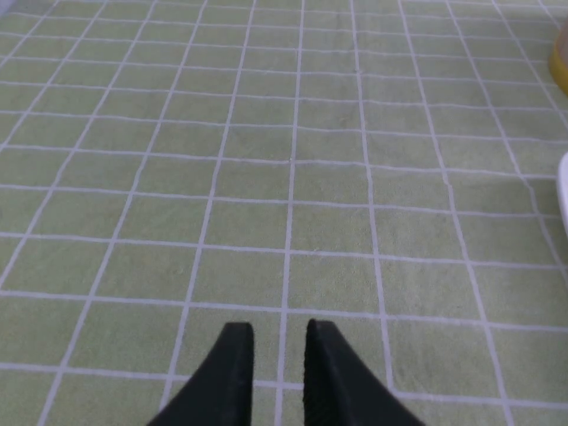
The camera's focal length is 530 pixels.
| the point at (188,320) observed depth | 25.4 cm |
| the point at (314,145) depth | 36.1 cm |
| further back: the point at (80,92) or the point at (395,271) | The point at (80,92) |
| lens-to-point at (435,206) distance | 32.1 cm |
| nearest to cam (the point at (177,380)|the point at (538,315)) | The point at (177,380) |
